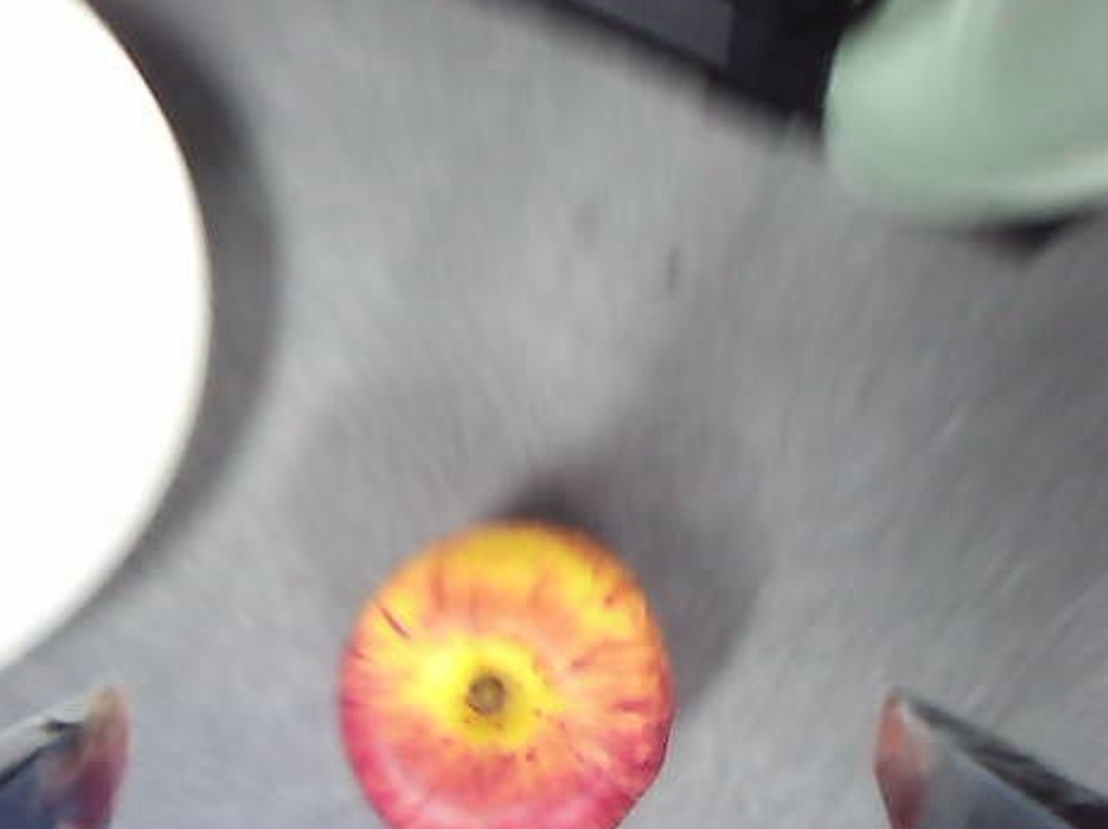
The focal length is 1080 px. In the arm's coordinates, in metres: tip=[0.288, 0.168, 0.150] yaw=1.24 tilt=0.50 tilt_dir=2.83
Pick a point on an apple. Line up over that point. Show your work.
Apple: pixel (505, 705)
Where the gripper would land: (506, 692)
Error right in the picture ≈ 0.000 m
Error up in the picture ≈ -0.003 m
Picture right, in the arm's axes = (cos(yaw), sin(yaw)) = (cos(1.24), sin(1.24)) = (0.325, 0.946)
Picture up, in the arm's axes = (-sin(yaw), cos(yaw)) = (-0.946, 0.325)
Move = error right × picture right + error up × picture up = 0.000 × (0.325, 0.946) + (-0.003) × (-0.946, 0.325) = (0.003, -0.001) m
Target = tip + move = (0.288, 0.168) + (0.003, -0.001) = (0.291, 0.167) m
Distance to move = √(0.003² + (-0.001)²) = 0.003 m
Lined up to begin with (within 0.02 m)? 0.003 < 0.02, so yes
